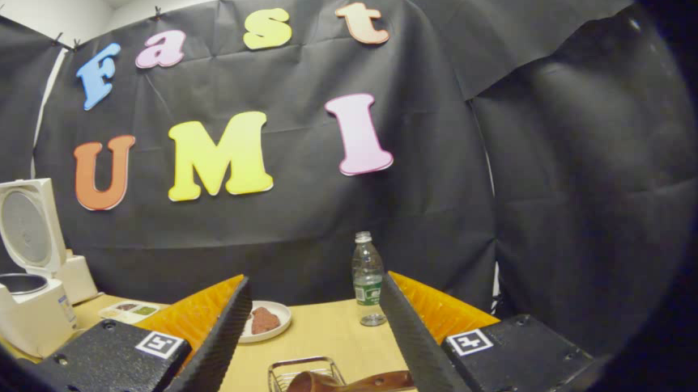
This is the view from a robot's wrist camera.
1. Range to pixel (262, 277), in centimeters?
The range from the camera to pixel (262, 277) is 73.5 cm.
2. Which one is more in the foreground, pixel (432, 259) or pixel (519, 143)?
Of pixel (432, 259) and pixel (519, 143), the camera is closer to pixel (519, 143).
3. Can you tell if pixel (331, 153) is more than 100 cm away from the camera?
Nope
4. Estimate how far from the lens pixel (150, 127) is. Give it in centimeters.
The depth of pixel (150, 127) is 68.3 cm.
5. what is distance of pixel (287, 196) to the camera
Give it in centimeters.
The camera depth at pixel (287, 196) is 77.5 cm.
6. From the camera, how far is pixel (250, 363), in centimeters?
The distance from the camera to pixel (250, 363) is 34.2 cm.
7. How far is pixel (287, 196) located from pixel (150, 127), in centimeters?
The distance of pixel (287, 196) from pixel (150, 127) is about 58.0 cm.
